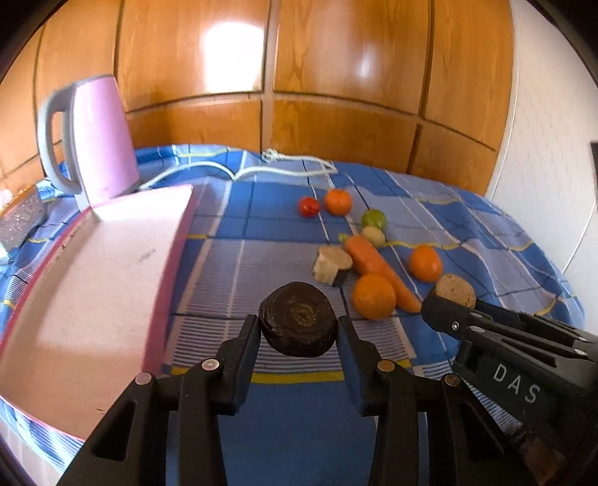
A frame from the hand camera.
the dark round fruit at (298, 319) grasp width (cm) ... 3.8
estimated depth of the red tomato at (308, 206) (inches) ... 11.4
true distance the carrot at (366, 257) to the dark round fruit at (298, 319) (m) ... 0.119
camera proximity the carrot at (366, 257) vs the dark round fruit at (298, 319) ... dark round fruit
